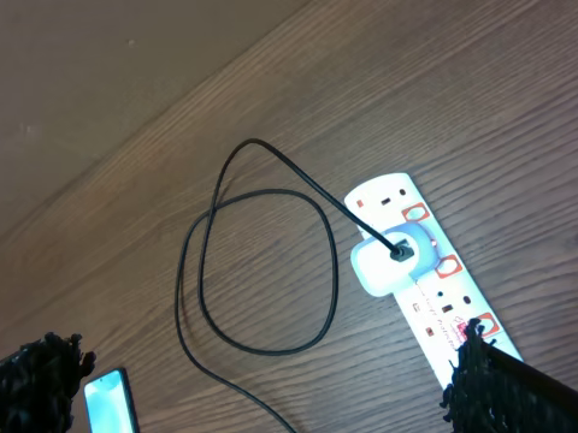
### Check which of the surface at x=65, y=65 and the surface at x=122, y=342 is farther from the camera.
the surface at x=122, y=342

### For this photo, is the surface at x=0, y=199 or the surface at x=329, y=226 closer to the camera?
the surface at x=329, y=226

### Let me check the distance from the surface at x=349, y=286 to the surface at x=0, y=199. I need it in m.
0.567 meters

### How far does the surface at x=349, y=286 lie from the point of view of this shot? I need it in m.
0.400 meters

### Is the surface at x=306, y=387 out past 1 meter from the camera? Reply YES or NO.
NO

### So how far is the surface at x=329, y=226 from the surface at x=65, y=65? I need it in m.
0.356 meters

